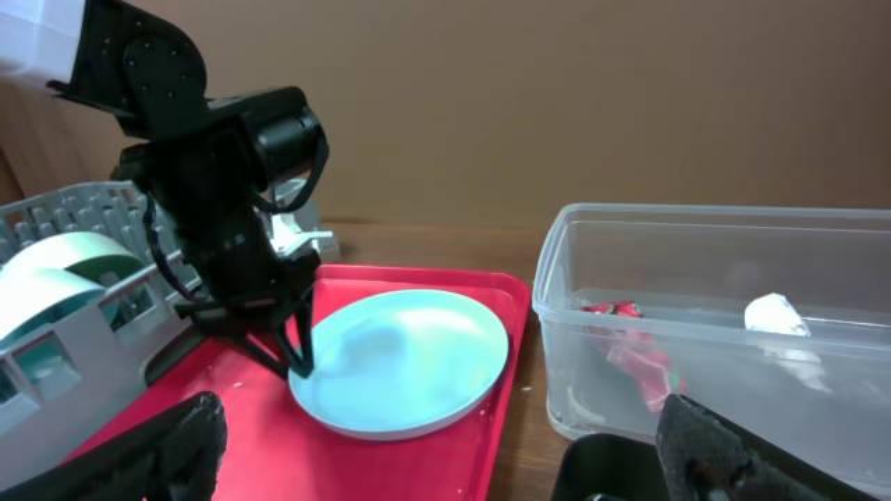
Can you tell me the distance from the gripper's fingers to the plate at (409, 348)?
It's 32.2 cm.
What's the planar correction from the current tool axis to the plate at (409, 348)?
The gripper should go 3.0 cm left and 18.2 cm down.
